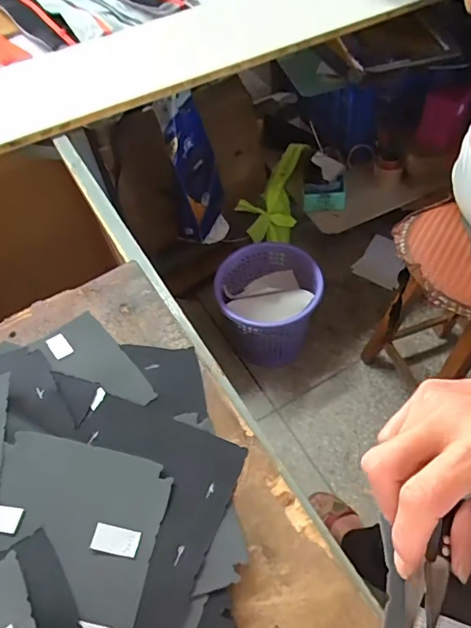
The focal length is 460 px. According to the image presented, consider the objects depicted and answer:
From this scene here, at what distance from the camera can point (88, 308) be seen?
1.972 ft

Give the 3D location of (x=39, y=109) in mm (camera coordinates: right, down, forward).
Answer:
(-545, -568, 1289)

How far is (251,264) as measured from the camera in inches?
54.34

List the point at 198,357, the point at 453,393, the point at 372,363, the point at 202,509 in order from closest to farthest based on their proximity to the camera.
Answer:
the point at 453,393, the point at 202,509, the point at 198,357, the point at 372,363

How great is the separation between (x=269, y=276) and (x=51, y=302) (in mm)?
859

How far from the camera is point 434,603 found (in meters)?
0.208

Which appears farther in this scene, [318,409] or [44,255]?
[318,409]

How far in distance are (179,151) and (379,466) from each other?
1.162 meters

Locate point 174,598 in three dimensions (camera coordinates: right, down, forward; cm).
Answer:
(-4.8, 22.2, 36.2)

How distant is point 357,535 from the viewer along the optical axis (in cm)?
105.0

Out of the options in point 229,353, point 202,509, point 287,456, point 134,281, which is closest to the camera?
point 202,509

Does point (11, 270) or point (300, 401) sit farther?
point (300, 401)

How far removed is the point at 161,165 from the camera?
155.2 centimetres

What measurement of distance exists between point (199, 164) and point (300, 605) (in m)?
1.224

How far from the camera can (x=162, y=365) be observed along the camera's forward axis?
53.1 cm

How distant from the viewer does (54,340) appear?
1.858 ft

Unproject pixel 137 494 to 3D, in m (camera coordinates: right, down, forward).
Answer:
(-0.089, 0.163, 0.419)

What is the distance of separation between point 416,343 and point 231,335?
1.953 feet

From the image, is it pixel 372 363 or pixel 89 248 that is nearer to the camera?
pixel 89 248

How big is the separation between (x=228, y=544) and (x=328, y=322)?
1225 millimetres

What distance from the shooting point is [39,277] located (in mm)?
1159

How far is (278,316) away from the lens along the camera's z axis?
1.280 meters

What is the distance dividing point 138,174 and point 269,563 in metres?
1.398
